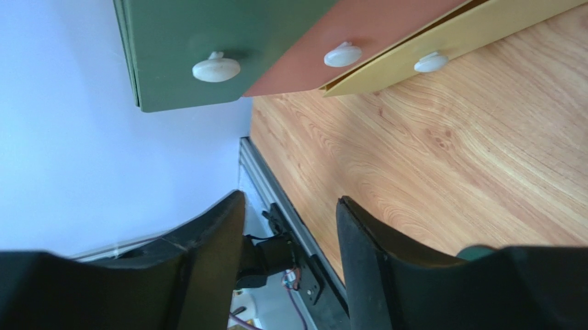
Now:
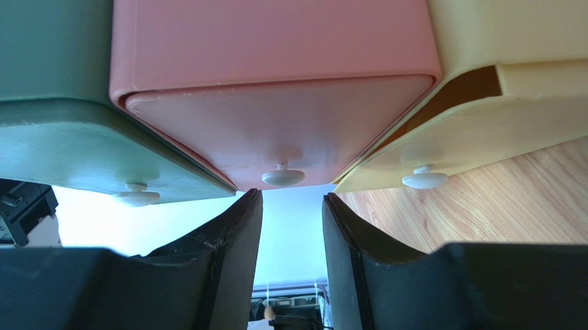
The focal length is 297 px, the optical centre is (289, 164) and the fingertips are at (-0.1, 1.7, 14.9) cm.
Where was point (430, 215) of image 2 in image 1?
[388, 104]
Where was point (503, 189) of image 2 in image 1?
[480, 71]
